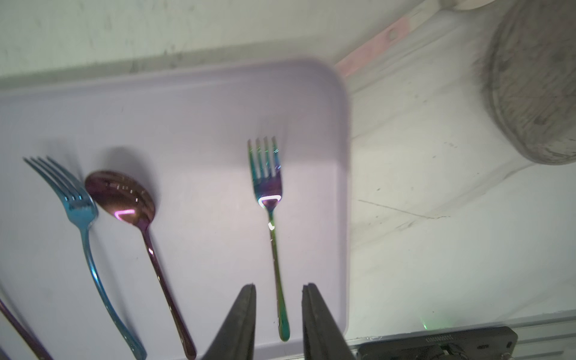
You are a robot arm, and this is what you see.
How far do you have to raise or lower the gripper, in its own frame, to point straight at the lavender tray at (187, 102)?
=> up: 69 mm
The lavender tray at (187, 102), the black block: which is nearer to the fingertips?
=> lavender tray
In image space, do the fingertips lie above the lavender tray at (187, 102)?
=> no
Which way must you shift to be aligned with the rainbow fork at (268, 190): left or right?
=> left
